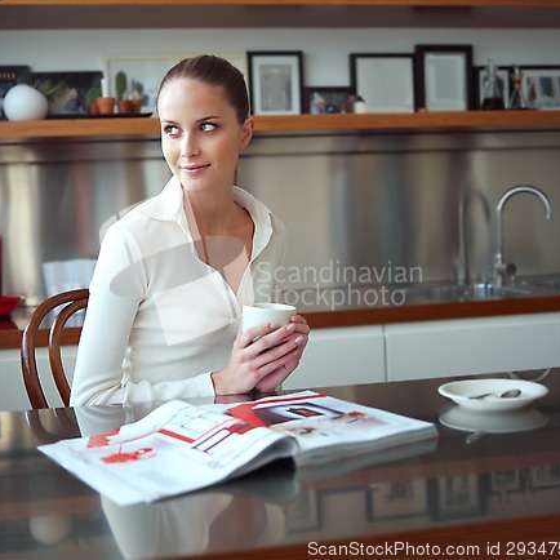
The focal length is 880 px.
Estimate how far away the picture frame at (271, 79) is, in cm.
334.2
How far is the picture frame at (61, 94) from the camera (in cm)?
319.3
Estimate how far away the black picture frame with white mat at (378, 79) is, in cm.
343.2
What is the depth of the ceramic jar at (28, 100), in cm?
296.7
